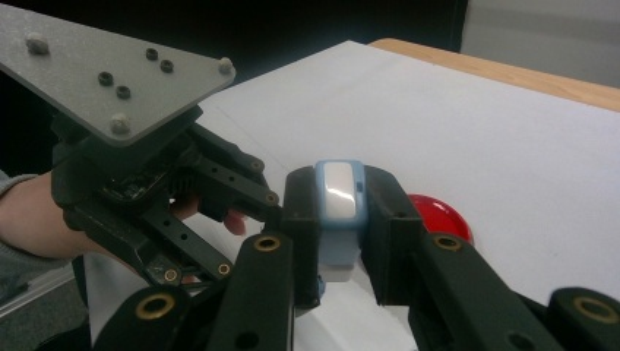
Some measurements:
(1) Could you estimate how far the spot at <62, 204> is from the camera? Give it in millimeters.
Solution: About 127 millimeters.
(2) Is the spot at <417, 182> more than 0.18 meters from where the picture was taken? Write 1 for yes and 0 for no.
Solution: 1
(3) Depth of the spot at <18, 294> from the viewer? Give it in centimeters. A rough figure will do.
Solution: Estimated at 108 centimeters.
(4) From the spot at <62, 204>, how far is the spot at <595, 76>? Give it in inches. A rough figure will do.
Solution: Somewhere around 72 inches.
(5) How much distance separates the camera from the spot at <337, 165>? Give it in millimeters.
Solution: It's roughly 96 millimeters from the lens.
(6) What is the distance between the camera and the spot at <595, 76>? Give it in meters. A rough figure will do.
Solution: It's 1.33 meters away.
